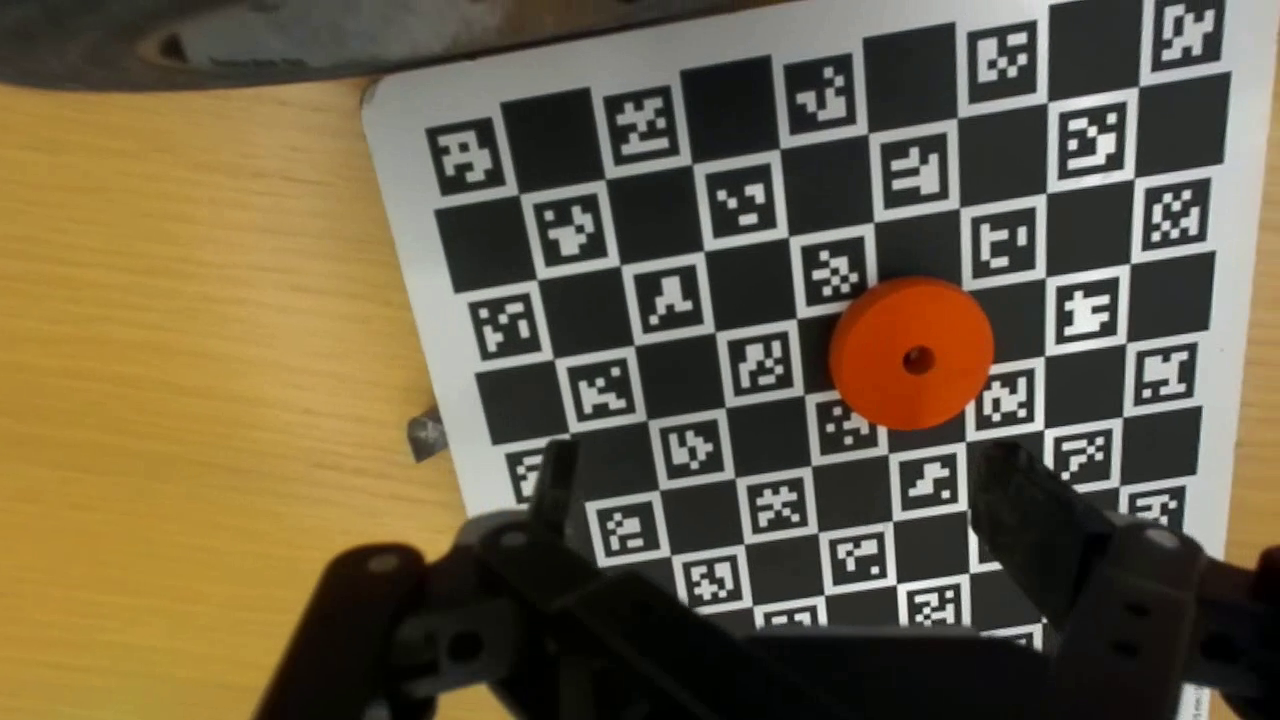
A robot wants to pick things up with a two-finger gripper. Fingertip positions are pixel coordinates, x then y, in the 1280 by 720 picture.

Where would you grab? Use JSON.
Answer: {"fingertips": [[820, 434], [990, 251]]}

